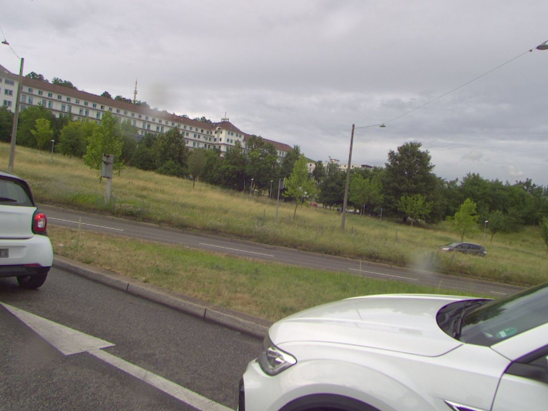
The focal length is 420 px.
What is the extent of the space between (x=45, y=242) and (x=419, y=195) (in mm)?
67527

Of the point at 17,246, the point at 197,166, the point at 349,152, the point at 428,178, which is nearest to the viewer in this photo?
the point at 17,246

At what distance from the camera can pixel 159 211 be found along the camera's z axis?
2145 centimetres

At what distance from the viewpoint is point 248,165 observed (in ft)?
262

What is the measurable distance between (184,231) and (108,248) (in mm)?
10353

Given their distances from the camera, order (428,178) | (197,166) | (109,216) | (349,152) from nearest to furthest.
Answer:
(109,216), (349,152), (197,166), (428,178)

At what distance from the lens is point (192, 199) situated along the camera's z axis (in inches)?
1928

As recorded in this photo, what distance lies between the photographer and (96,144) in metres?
44.1

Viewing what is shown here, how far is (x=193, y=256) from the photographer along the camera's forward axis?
36.9 ft

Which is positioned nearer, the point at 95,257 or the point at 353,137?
the point at 95,257

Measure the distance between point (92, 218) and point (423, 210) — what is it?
62153mm

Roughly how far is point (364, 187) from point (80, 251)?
197 feet

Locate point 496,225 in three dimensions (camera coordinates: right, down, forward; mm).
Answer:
(36588, 3198, 68830)

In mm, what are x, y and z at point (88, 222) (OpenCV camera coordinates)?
(-7811, 680, 18114)

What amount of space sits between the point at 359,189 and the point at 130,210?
4931 centimetres

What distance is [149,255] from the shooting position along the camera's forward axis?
10.4 meters

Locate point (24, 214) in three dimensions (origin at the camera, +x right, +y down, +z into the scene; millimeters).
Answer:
(-3141, 110, 5427)

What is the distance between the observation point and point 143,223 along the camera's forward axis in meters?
20.3

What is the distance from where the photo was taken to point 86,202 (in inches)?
836

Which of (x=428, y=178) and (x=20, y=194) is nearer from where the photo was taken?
(x=20, y=194)

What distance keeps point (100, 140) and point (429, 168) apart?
184 feet

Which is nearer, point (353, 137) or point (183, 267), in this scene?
point (183, 267)

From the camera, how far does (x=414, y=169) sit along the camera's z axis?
73800 millimetres
